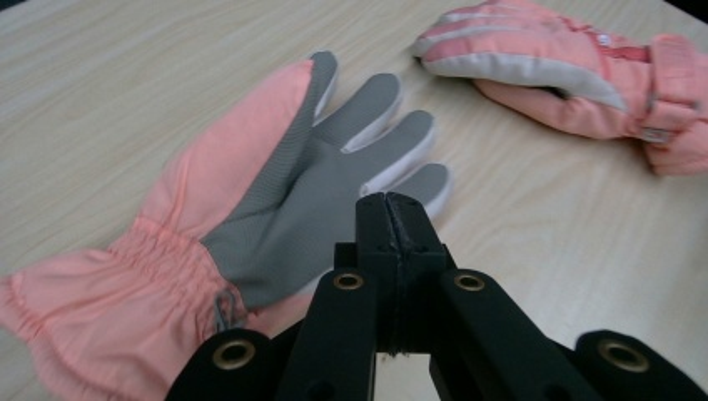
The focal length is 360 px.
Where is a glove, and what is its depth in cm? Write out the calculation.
Location: (244, 218)
Edge pixels: (42, 379), (392, 115)
Size in pixels = sqrt((392 - 42)^2 + (379 - 115)^2) = 438 px
Actual size: about 19.1 cm
Distance from the camera = focal length * actual size / size in pixels = 360 * 19.1 / 438 = 15.7 cm
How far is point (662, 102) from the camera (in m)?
0.209
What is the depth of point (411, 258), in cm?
8.1
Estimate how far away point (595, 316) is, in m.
0.191
